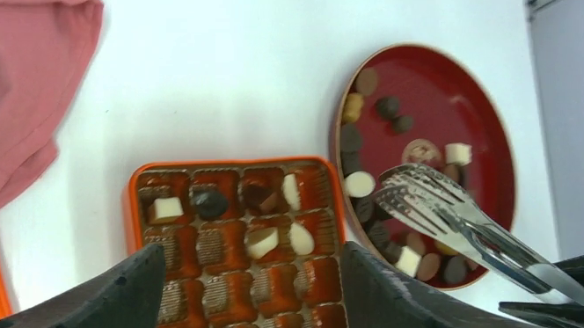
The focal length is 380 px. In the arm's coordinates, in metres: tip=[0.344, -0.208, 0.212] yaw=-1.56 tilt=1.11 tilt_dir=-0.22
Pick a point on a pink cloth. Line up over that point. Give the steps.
Pink cloth: pixel (3, 43)
Going straight down, the gripper lands at: (158, 262)
Gap right in the image ≈ -0.119 m
Gap up in the image ≈ 0.145 m
Image right, in the arm's axes = (cos(yaw), sin(yaw)) = (cos(-1.56), sin(-1.56)) = (0.011, -1.000)
Image up, in the arm's axes = (-sin(yaw), cos(yaw)) = (1.000, 0.011)
Move = gap right × image right + gap up × image up = -0.119 × (0.011, -1.000) + 0.145 × (1.000, 0.011) = (0.144, 0.121) m
Goal = tip + move = (0.344, -0.208) + (0.144, 0.121) = (0.488, -0.087) m
Distance to move = √(0.144² + 0.121²) = 0.188 m
Lined up to begin with (within 0.02 m)? 0.188 ≥ 0.02, so no
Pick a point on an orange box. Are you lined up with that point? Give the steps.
Orange box: pixel (251, 319)
Going straight down, the gripper lands at: (158, 262)
Gap right in the image ≈ 0.073 m
Gap up in the image ≈ -0.049 m
Image right, in the arm's axes = (cos(yaw), sin(yaw)) = (cos(-1.56), sin(-1.56)) = (0.011, -1.000)
Image up, in the arm's axes = (-sin(yaw), cos(yaw)) = (1.000, 0.011)
Move = gap right × image right + gap up × image up = 0.073 × (0.011, -1.000) + (-0.049) × (1.000, 0.011) = (-0.048, -0.074) m
Goal = tip + move = (0.344, -0.208) + (-0.048, -0.074) = (0.296, -0.282) m
Distance to move = √((-0.048)² + (-0.074)²) = 0.088 m
Lined up (within 0.02 m)? 0.088 ≥ 0.02, so no
